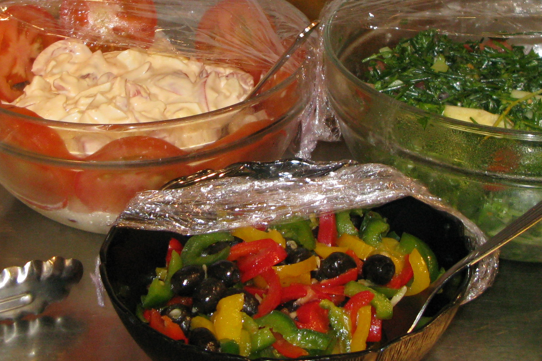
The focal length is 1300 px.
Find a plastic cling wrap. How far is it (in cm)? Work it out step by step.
Location: (287, 200)
Opposite edges: (138, 195), (481, 232)
Size in the image = sqrt((481 - 138)^2 + (232 - 195)^2) = 345 px
Real size: about 21.0 cm
Distance from the camera = focal length * real size / size in the image = 1300 * 21.0 / 345 = 79.1 cm
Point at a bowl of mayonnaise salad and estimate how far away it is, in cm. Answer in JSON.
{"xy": [126, 87], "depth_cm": 89.8}
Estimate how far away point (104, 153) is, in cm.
84.0
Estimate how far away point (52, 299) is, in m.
0.841
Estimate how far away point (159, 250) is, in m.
0.797
